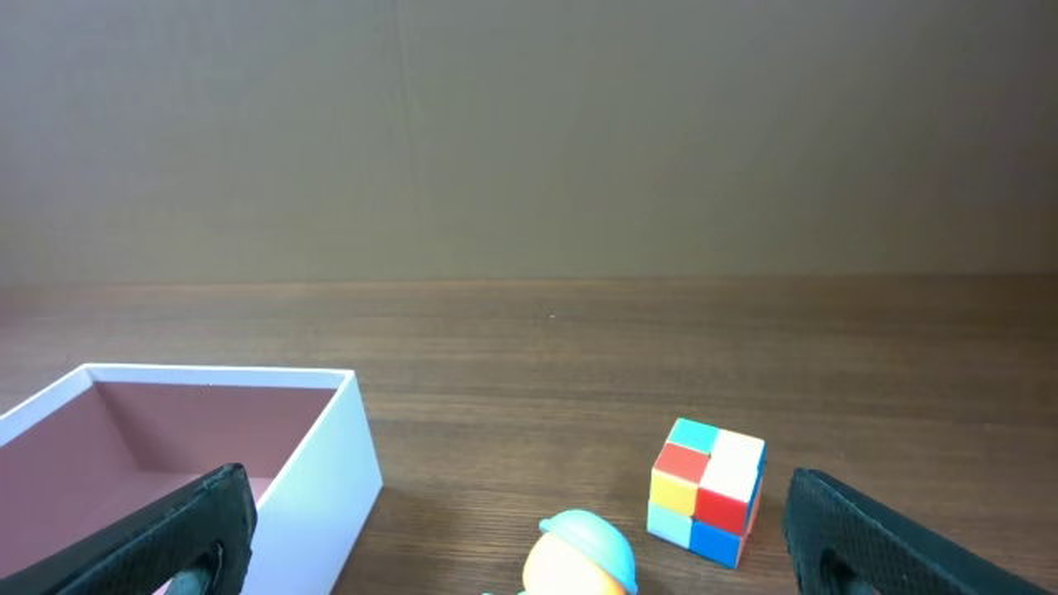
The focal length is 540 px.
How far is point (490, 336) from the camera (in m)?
0.523
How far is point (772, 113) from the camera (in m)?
0.530
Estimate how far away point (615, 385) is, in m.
0.438
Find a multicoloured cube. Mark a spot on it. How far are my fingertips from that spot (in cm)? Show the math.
Where the fingertips would meet: pixel (522, 492), depth ≈ 9.5 cm
Multicoloured cube: pixel (706, 473), depth ≈ 27.7 cm
Ahead = object depth − fingertip depth = 27.7 − 9.5 = 18.2 cm
Right of the fingertips ≈ 9.5 cm
Down from the fingertips ≈ 5.7 cm
Total distance = √(ahead² + right² + down²) = √(18.2² + 9.5² + 5.7²) = 21.3 cm
